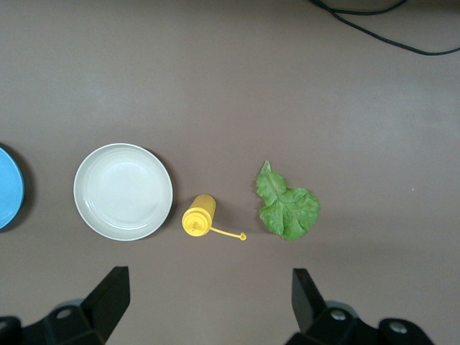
How wide does the cream-white plate at column 122, row 183 measure?
19.8 centimeters
Would you say the yellow squeeze bottle or the cream-white plate at column 122, row 183 is farther from the camera?
The cream-white plate
